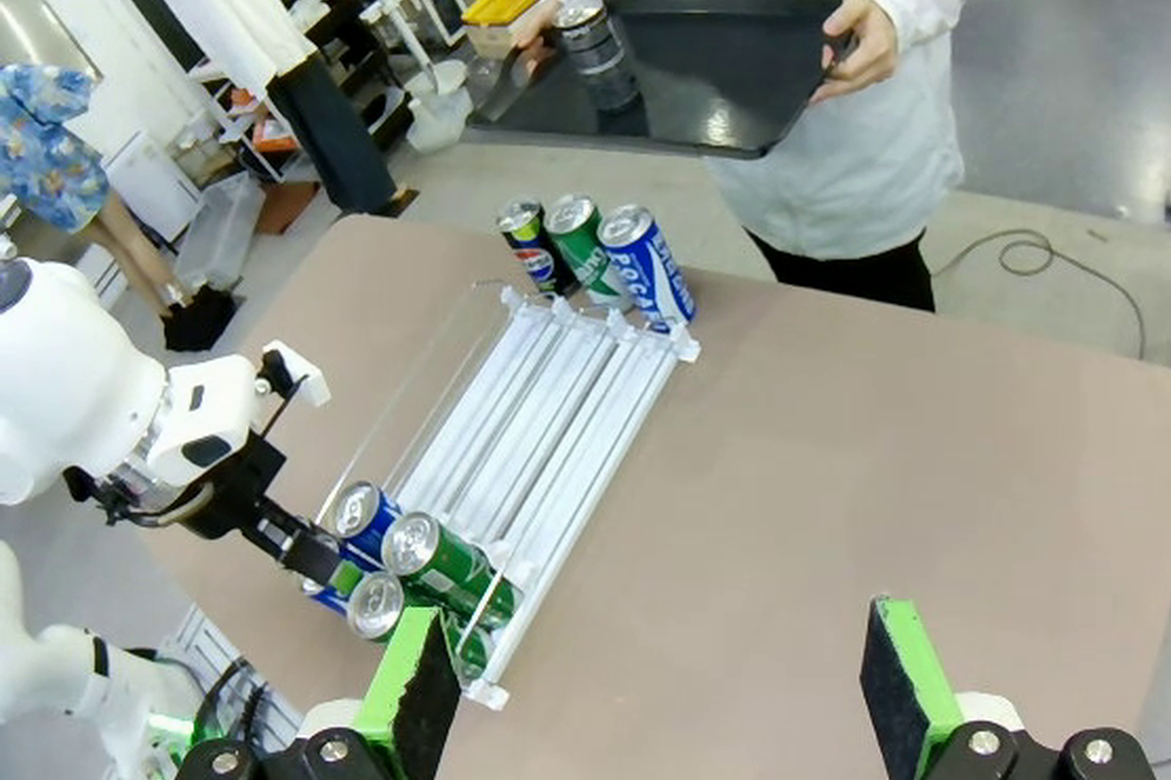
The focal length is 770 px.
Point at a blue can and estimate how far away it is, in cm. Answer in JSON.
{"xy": [628, 232], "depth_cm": 67.7}
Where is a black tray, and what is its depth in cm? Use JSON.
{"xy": [765, 32], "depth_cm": 65.6}
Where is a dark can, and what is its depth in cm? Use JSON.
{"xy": [559, 275], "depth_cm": 78.5}
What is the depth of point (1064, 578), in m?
0.485
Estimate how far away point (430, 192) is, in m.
2.818
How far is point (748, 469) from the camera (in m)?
0.668
